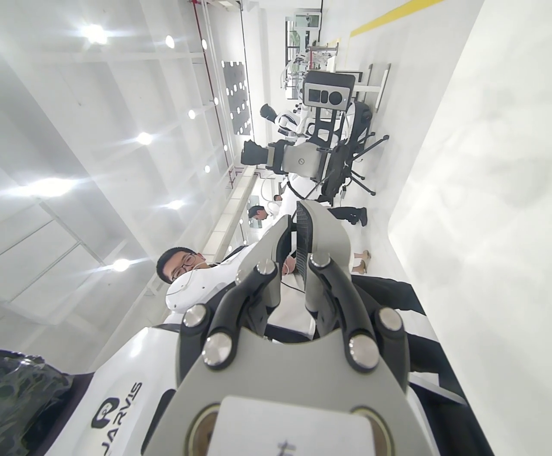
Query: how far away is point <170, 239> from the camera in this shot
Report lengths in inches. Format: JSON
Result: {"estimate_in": 181.2}
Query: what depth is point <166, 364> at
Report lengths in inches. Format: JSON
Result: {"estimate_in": 13.3}
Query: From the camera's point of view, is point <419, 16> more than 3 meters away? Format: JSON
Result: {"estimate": false}
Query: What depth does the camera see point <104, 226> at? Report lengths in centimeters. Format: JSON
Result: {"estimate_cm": 338.9}
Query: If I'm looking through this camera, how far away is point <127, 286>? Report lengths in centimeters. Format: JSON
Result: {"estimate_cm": 377.3}
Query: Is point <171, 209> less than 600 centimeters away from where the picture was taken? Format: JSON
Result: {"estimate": true}
